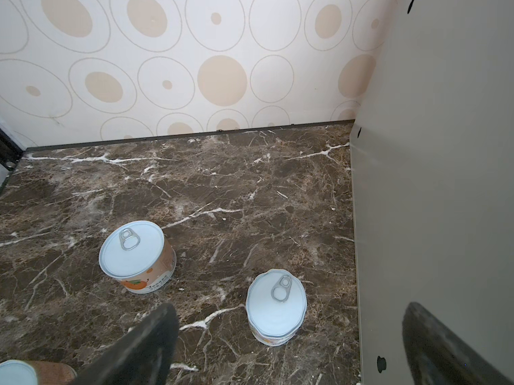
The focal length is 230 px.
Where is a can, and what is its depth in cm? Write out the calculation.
Position in the image: (137, 258)
Opposite edges: (118, 227), (155, 289)
Apparent size = √((155 − 118)² + (289 − 227)²) = 72 px
Real size ≈ 9.5 cm
Depth = focal length × real size ÷ apparent size = 230 × 9.5 ÷ 72 = 30.3 cm
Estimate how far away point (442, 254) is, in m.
0.187
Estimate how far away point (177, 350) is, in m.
0.288
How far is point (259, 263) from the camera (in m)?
0.365
